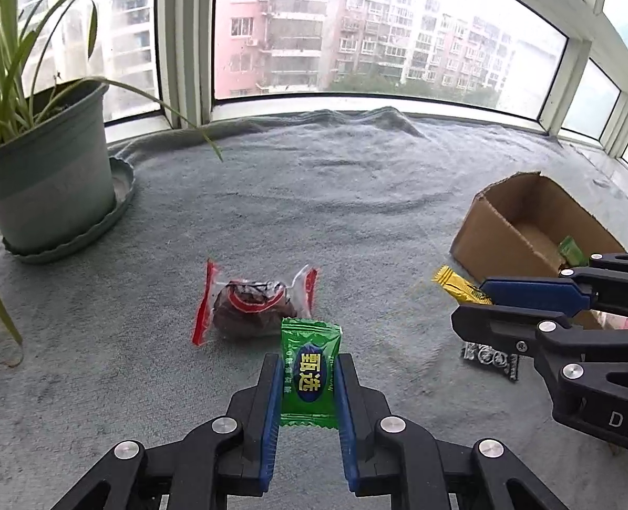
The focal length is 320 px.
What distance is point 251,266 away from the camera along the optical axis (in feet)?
0.751

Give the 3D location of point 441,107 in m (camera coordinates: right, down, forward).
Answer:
(0.241, -0.282, 0.535)

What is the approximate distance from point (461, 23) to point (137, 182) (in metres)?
0.582

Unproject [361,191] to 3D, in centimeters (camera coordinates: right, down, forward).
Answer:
(4.6, -6.3, 31.2)

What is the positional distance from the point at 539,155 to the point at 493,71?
0.665 ft

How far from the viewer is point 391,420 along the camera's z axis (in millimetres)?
76

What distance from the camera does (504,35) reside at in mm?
466

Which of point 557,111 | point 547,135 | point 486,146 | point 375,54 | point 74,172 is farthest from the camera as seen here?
point 547,135

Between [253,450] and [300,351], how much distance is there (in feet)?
0.180

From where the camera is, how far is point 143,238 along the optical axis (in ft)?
0.773

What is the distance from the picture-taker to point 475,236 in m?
0.231

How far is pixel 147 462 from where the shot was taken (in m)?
0.061

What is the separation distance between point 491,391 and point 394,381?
0.234ft

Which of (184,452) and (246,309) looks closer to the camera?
(184,452)

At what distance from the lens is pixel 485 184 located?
376 millimetres

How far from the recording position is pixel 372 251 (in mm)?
255

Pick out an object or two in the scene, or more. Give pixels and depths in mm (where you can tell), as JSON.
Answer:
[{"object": "small silver-black wrapper", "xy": [491, 357]}, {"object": "brown snack", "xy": [251, 307], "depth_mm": 171}, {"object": "green candy packet", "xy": [309, 373], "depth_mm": 115}, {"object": "potted spider plant", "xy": [47, 184], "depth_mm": 169}, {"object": "towel-covered ledge", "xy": [341, 184], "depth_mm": 318}]

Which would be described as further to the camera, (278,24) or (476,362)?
(278,24)
